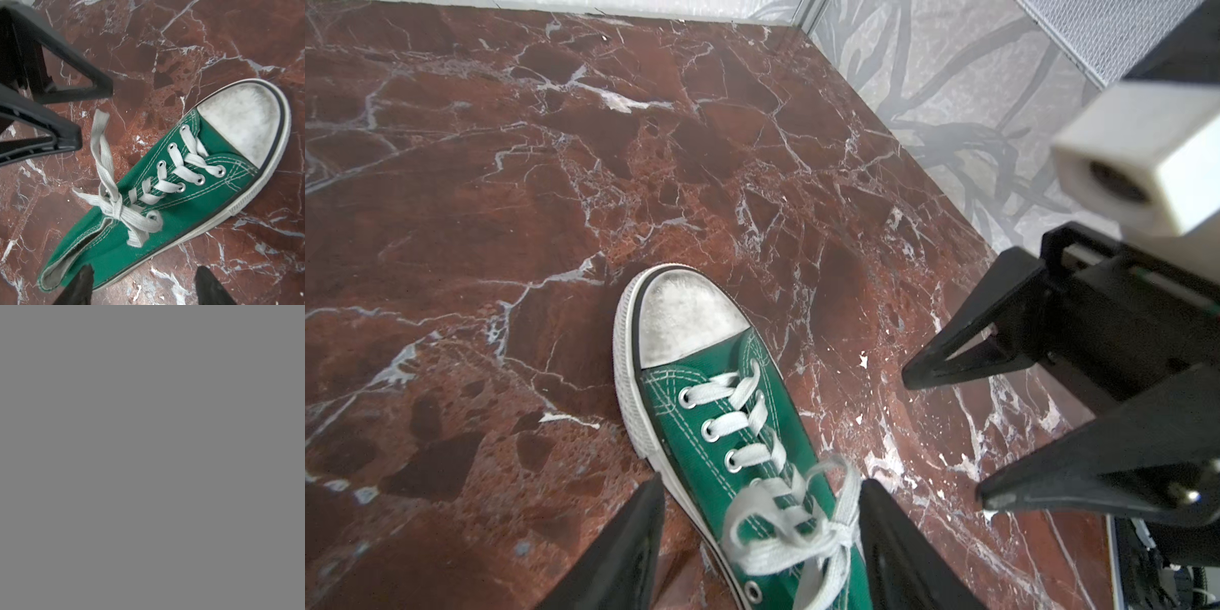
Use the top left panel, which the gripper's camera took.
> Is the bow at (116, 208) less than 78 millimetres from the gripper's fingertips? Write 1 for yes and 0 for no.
1
